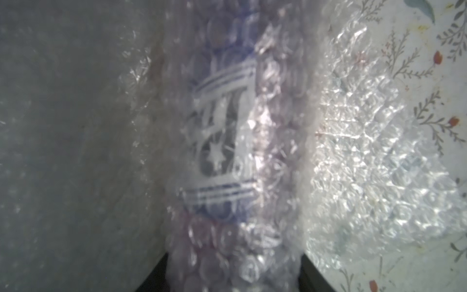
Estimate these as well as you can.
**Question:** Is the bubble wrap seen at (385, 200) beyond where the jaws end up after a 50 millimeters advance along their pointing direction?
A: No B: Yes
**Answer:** A

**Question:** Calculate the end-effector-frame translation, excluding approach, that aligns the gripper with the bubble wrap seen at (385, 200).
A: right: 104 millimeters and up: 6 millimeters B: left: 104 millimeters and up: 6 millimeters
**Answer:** A

